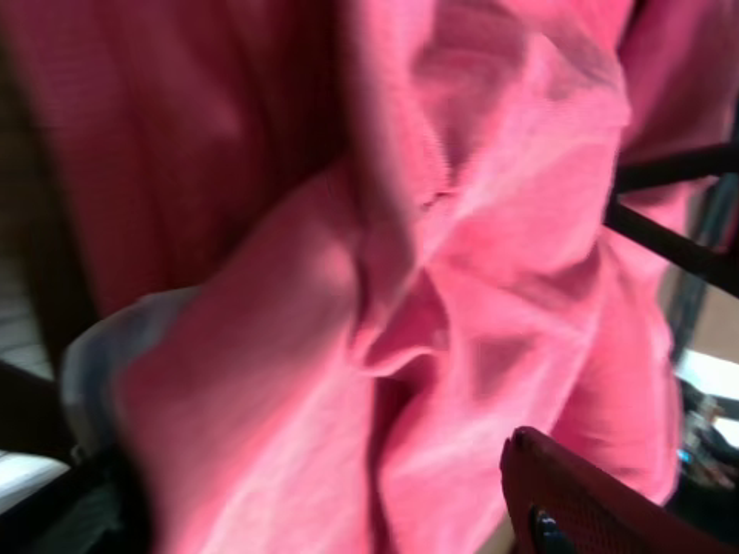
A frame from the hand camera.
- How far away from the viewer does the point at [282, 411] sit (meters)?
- Maybe 0.086 meters.
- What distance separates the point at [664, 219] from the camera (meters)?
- Estimated at 0.211 meters.
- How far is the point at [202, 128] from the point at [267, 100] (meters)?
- Best guess: 0.014 meters.
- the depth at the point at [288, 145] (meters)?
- It's about 0.093 meters away.
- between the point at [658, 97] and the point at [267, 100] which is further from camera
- That would be the point at [658, 97].
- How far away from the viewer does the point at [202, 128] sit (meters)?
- 0.079 meters or so.
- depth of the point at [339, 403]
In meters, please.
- I'd estimate 0.118 meters.
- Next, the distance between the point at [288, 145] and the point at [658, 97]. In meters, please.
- ~0.203 meters
